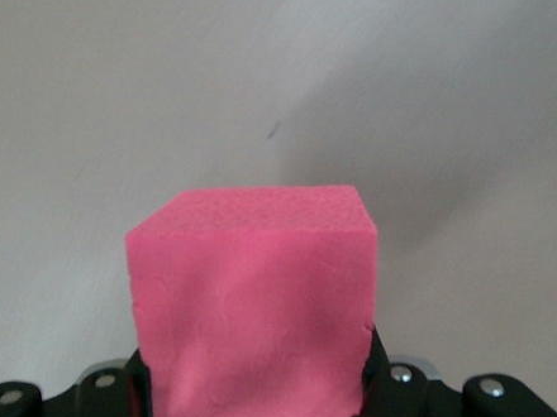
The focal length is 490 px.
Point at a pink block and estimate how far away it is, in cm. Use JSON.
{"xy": [253, 281], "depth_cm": 11.3}
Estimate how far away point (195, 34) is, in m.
0.22
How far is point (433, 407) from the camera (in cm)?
10.5
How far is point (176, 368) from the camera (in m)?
0.12
